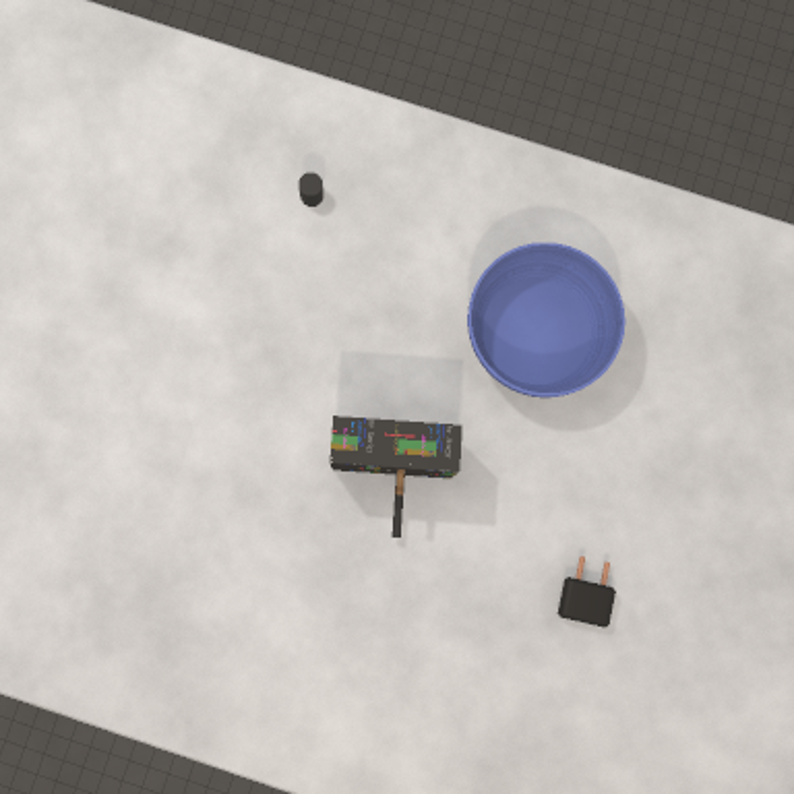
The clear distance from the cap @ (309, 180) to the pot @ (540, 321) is 140 millimetres.
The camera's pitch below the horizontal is 82°.
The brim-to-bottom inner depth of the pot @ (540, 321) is 45 millimetres.
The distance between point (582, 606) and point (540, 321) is 219 millimetres.
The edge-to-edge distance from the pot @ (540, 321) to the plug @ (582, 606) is 121 millimetres.
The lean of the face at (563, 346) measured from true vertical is 90°.
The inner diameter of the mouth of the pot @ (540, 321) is 111 millimetres.
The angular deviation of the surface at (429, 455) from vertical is 90°.
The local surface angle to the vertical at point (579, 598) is 89°.
